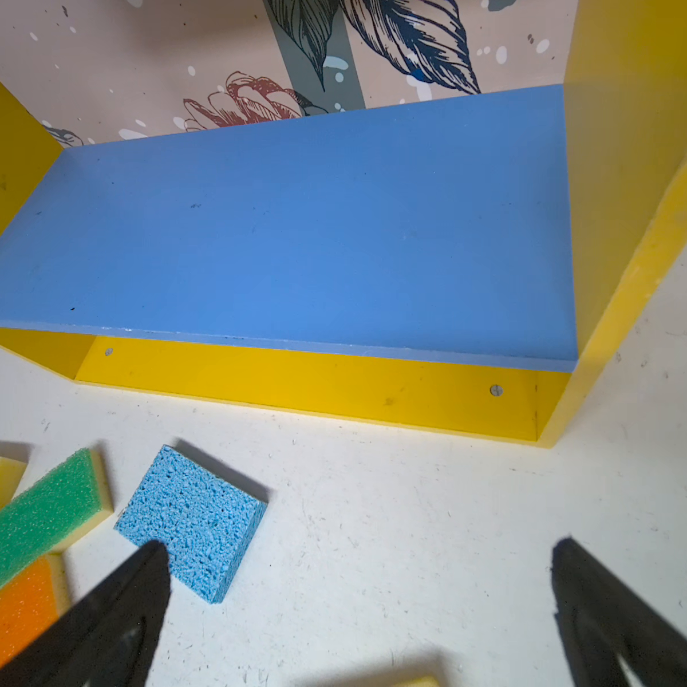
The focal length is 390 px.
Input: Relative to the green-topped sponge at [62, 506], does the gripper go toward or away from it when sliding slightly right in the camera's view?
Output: Away from
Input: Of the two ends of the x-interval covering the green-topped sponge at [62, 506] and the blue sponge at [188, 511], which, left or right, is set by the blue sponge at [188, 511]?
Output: Right
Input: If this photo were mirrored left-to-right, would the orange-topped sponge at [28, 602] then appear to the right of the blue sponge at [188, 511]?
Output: Yes
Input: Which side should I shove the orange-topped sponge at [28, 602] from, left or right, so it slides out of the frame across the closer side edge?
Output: Right
